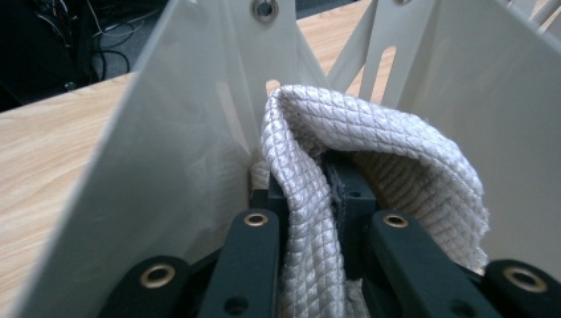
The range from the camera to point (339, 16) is 13.6 in.
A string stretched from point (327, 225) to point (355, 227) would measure 0.3 in.
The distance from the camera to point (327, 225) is 3.2 in.
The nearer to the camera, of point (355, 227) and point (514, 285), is point (514, 285).
